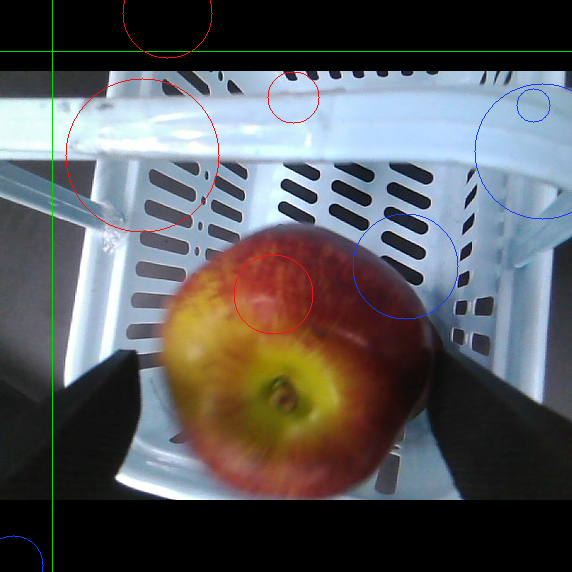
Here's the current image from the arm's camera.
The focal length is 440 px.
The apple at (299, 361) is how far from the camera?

Approximately 10.9 centimeters.

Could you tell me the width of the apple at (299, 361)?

Approximately 6.7 centimeters.

